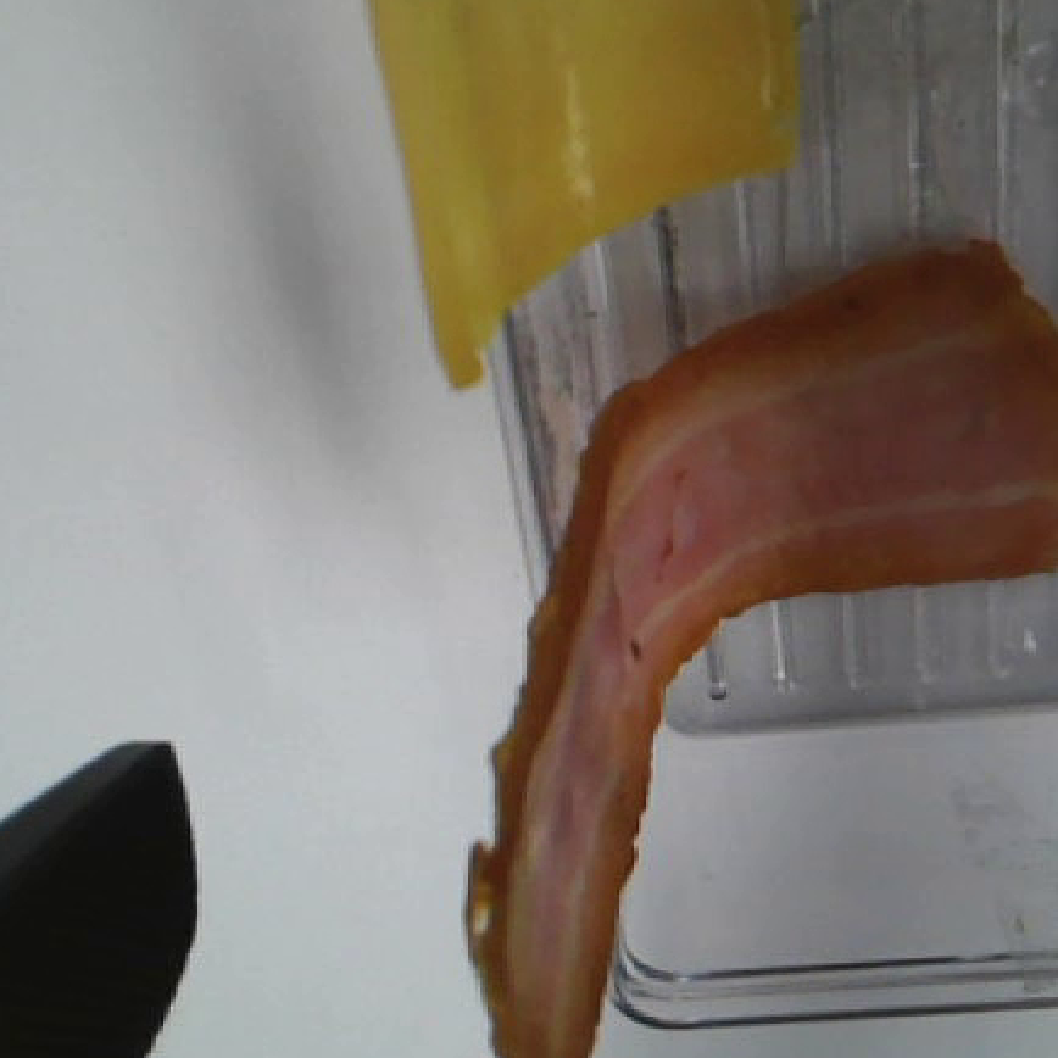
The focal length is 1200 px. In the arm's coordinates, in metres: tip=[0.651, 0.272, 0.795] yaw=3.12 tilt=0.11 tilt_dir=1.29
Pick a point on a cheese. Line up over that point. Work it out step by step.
Cheese: pixel (564, 98)
Where the gripper would land: (632, 693)
Gap right in the image ≈ -0.008 m
Gap up in the image ≈ 0.065 m
Image right, in the arm's axes = (cos(yaw), sin(yaw)) = (cos(3.12), sin(3.12)) = (-1.000, 0.022)
Image up, in the arm's axes = (-sin(yaw), cos(yaw)) = (-0.022, -1.000)
Move = gap right * image right + gap up * image up = -0.008 * (-1.000, 0.022) + 0.065 * (-0.022, -1.000) = (0.007, -0.065) m
New position = tip + move = (0.651, 0.272) + (0.007, -0.065) = (0.658, 0.207) m
Length of the move = sqrt(0.007^2 + (-0.065)^2) = 0.065 m
Lined up before the move (within 0.02 m)? 0.065 >= 0.02, so no
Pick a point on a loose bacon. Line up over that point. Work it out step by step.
Loose bacon: pixel (805, 496)
Where the gripper would land: (632, 693)
Gap right in the image ≈ 0.024 m
Gap up in the image ≈ 0.009 m
Image right, in the arm's axes = (cos(yaw), sin(yaw)) = (cos(3.12), sin(3.12)) = (-1.000, 0.022)
Image up, in the arm's axes = (-sin(yaw), cos(yaw)) = (-0.022, -1.000)
Move = gap right * image right + gap up * image up = 0.024 * (-1.000, 0.022) + 0.009 * (-0.022, -1.000) = (-0.024, -0.008) m
New position = tip + move = (0.651, 0.272) + (-0.024, -0.008) = (0.627, 0.264) m
Length of the move = sqrt((-0.024)^2 + (-0.008)^2) = 0.025 m
Lined up before the move (within 0.02 m)? 0.025 >= 0.02, so no
